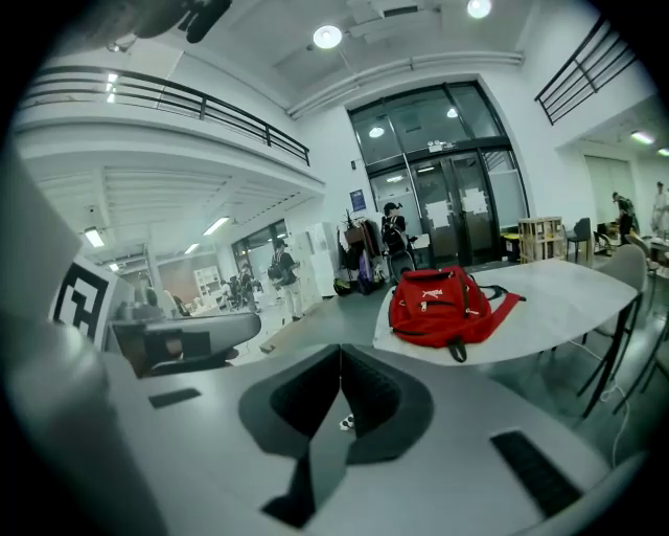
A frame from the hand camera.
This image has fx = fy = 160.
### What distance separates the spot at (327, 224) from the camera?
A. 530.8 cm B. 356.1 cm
B

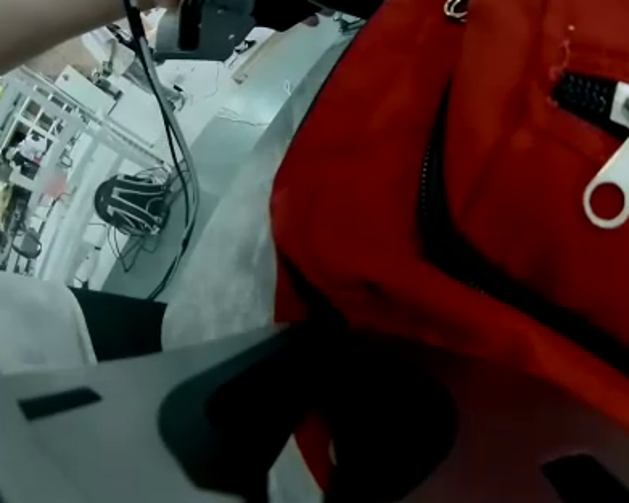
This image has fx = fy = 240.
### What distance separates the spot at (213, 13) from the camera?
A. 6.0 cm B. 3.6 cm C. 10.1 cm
C

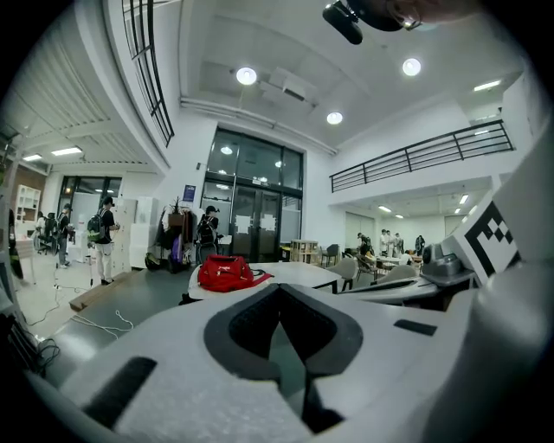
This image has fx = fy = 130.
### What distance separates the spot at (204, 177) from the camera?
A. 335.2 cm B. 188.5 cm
A

